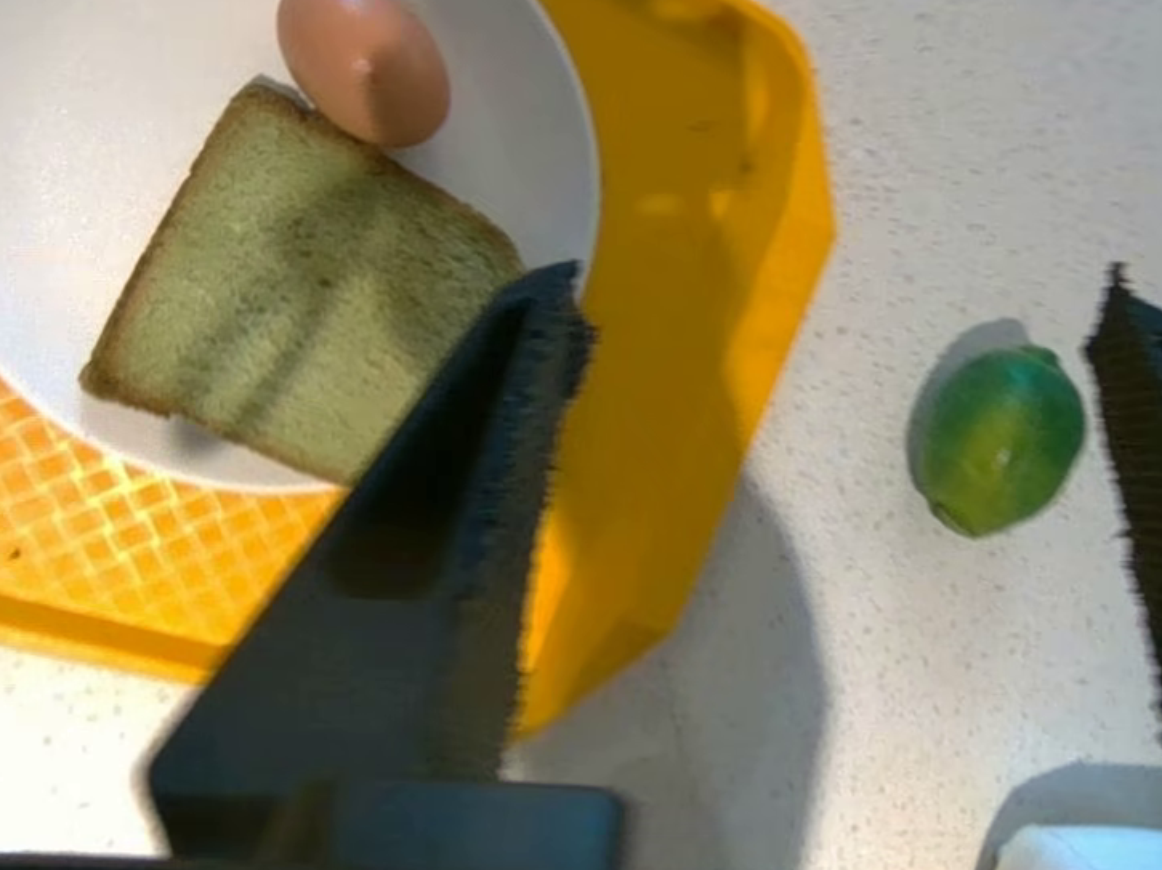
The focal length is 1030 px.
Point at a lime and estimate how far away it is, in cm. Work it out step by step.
Location: (994, 446)
Endpoints: (957, 372), (1039, 509)
Apparent size = √((1039 - 957)² + (509 - 372)²) = 160 px
Actual size ≈ 6.9 cm
Distance from the camera = focal length × actual size / apparent size = 1030 × 6.9 / 160 = 44.4 cm
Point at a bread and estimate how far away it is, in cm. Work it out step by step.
Location: (318, 277)
Endpoints: (227, 436), (390, 160)
Apparent size = √((390 - 227)² + (436 - 160)²) = 321 px
Actual size ≈ 10.4 cm
Distance from the camera = focal length × actual size / apparent size = 1030 × 10.4 / 321 = 33.4 cm
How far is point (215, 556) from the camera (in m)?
0.359
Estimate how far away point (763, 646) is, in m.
0.456
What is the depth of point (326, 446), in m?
0.342
